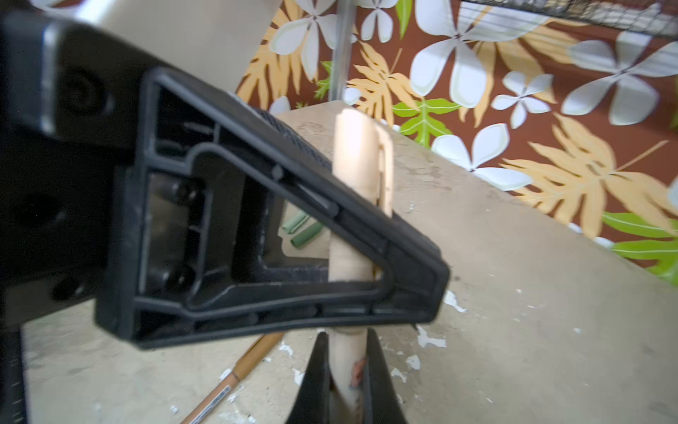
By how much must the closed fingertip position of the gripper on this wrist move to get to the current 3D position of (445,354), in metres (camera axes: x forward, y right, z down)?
(0.173, 0.121, 0.100)

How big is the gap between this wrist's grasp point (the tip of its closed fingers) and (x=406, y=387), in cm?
20.0

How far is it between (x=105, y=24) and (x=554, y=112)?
61.2cm

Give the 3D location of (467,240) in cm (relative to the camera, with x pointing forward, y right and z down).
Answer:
(39.7, 21.5, 4.6)

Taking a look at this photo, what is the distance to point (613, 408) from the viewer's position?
0.251m

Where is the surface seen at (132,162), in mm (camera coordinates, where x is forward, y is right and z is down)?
(54, -47, -10)

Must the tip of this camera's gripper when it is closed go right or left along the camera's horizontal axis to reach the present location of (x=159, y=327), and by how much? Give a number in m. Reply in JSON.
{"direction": "left", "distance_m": 0.047}

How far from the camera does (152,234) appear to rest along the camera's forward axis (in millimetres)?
56

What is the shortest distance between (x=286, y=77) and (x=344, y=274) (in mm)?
702

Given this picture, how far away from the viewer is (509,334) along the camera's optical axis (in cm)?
29.3

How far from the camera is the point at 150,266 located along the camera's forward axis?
0.058 metres

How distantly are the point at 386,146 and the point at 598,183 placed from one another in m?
0.590

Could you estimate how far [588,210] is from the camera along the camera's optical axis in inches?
18.03

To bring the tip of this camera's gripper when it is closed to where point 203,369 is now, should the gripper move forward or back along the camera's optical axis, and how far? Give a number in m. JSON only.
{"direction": "forward", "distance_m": 0.135}

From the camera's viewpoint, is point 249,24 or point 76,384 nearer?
point 249,24

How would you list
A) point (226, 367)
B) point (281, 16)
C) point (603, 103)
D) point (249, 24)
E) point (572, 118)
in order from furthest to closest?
point (281, 16), point (572, 118), point (603, 103), point (226, 367), point (249, 24)

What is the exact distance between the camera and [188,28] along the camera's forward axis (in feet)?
0.237

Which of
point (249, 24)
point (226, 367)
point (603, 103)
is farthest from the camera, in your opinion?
point (603, 103)

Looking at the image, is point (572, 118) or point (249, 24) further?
point (572, 118)

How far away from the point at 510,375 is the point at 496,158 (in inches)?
16.93

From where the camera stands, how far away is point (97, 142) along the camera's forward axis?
0.047 m

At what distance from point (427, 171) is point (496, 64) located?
0.766 feet

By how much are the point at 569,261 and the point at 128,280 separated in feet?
1.804

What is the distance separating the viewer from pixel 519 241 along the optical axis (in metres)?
0.410

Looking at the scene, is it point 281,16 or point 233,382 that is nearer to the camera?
point 233,382

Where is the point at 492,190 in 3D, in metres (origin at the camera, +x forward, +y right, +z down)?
(0.510, 0.330, -0.040)

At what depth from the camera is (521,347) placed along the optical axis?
0.928 ft
